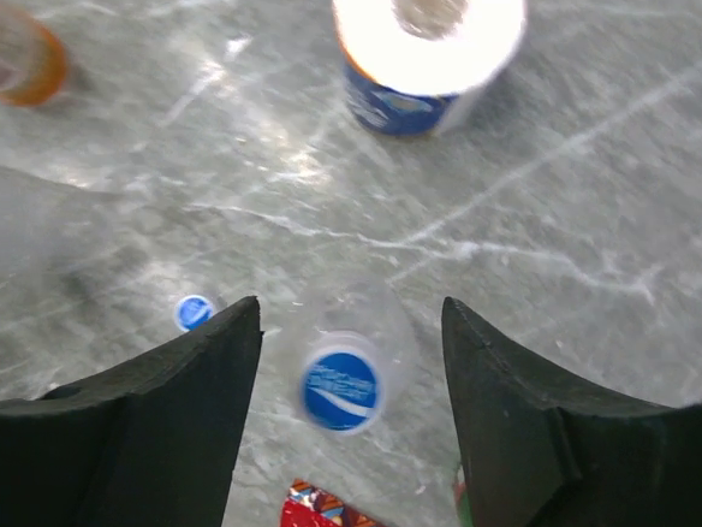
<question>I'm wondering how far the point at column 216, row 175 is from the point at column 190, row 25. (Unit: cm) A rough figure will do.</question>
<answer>around 12 centimetres</answer>
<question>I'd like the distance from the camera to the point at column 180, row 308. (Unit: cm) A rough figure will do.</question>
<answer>around 35 centimetres</answer>
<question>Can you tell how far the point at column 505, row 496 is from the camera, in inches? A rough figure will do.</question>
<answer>around 3 inches</answer>
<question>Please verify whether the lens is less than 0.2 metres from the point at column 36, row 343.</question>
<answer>nope</answer>
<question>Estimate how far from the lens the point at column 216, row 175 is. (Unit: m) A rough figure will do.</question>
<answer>around 0.36 metres</answer>
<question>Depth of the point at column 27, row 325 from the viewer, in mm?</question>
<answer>around 369 millimetres</answer>
